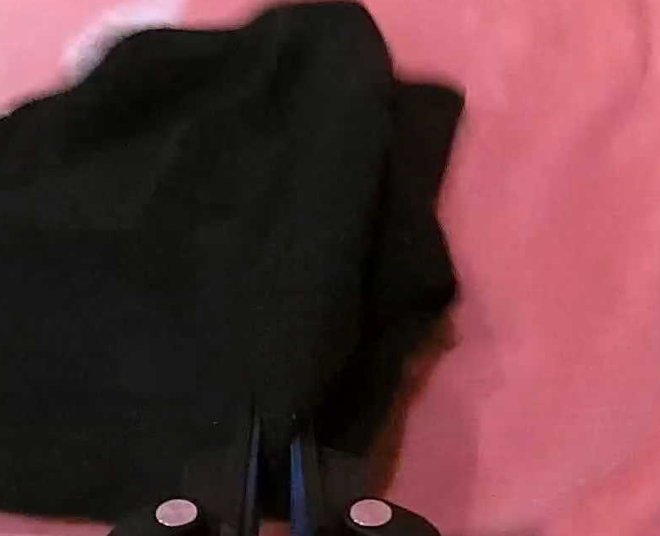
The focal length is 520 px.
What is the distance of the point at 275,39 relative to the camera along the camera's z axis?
21.5 cm

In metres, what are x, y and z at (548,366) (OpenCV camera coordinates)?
(0.078, 0.034, 0.169)

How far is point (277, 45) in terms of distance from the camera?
0.212 metres

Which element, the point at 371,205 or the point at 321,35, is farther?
the point at 321,35

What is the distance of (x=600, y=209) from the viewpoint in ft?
0.632

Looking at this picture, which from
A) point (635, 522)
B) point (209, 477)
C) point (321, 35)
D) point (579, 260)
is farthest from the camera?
point (321, 35)

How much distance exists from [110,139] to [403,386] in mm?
166

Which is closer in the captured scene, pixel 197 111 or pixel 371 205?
pixel 371 205

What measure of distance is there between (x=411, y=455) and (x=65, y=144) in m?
0.204

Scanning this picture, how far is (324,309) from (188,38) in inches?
6.06

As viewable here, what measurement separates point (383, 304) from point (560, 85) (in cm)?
15.0

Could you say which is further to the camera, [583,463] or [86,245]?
[86,245]

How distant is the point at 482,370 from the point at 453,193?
0.073 metres

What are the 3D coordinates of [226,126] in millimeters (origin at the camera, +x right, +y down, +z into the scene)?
(-41, -58, 201)

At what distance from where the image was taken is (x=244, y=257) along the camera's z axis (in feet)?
0.562

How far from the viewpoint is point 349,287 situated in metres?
0.159

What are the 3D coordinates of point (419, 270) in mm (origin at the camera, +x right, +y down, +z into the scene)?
(31, 1, 175)

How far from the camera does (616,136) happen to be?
0.209 m

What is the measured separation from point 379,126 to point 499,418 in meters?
0.113

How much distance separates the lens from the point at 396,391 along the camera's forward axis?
172 mm

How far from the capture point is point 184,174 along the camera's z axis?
19.4 cm

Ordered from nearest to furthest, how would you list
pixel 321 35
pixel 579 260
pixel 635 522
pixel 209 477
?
pixel 209 477 → pixel 635 522 → pixel 579 260 → pixel 321 35

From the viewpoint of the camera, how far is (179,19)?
11.53 inches
